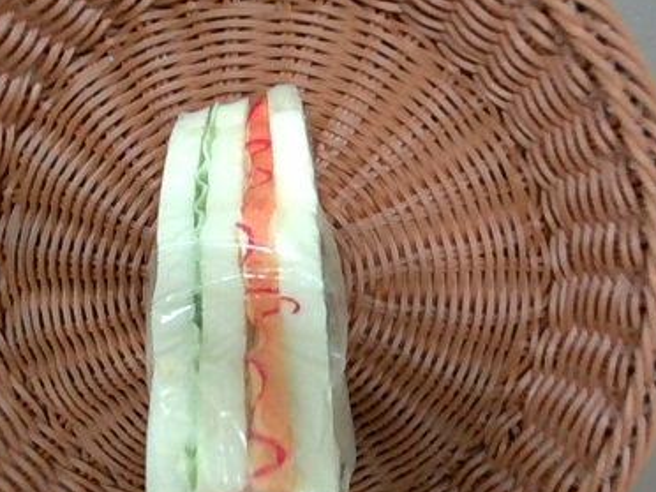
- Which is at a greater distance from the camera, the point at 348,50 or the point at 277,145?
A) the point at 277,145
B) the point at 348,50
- B)
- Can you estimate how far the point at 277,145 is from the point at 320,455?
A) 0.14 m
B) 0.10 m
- B)
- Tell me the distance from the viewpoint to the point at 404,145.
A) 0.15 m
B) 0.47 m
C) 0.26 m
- C)
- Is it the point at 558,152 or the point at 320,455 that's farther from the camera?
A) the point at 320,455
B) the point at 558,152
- B)
